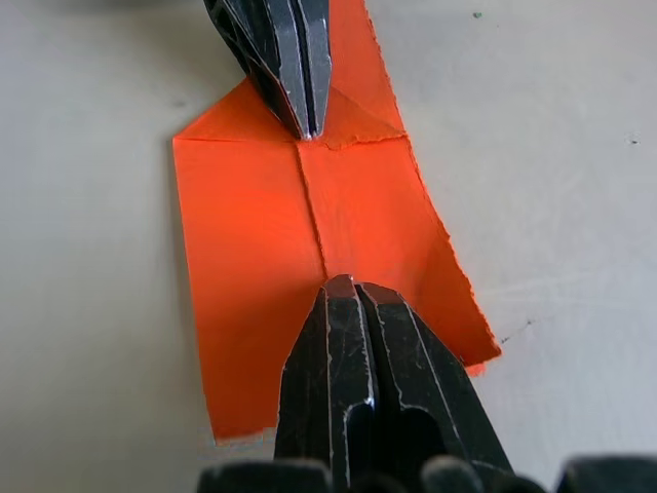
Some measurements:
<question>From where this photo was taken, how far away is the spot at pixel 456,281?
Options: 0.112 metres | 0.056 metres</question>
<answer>0.112 metres</answer>
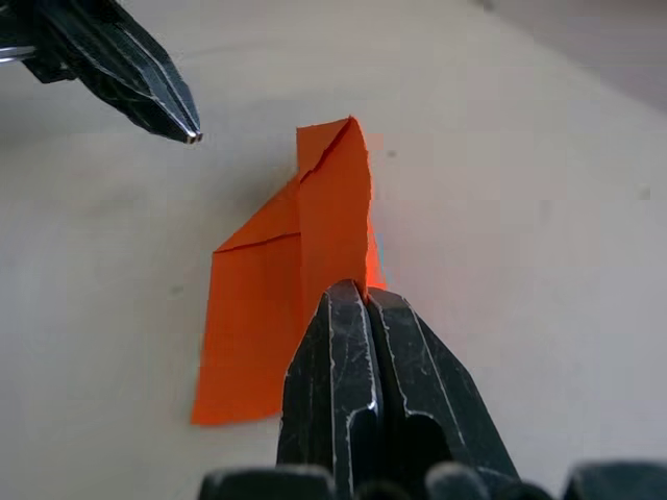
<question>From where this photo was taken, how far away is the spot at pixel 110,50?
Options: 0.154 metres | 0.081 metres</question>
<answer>0.154 metres</answer>
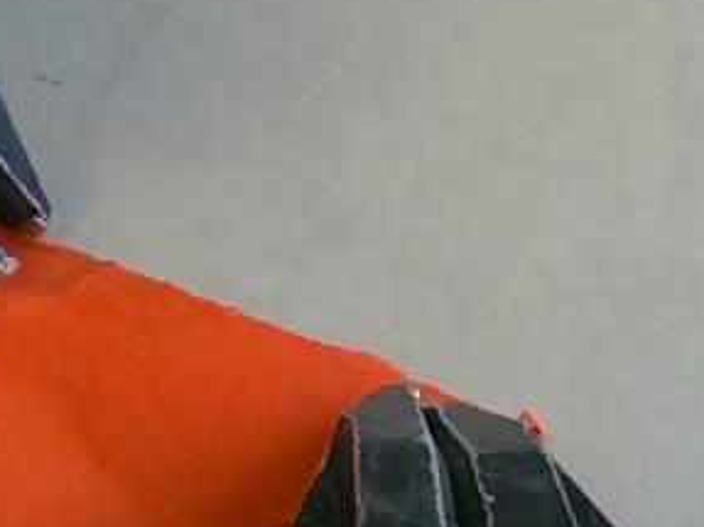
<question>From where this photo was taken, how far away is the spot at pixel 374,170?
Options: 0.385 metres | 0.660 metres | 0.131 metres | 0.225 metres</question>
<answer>0.131 metres</answer>
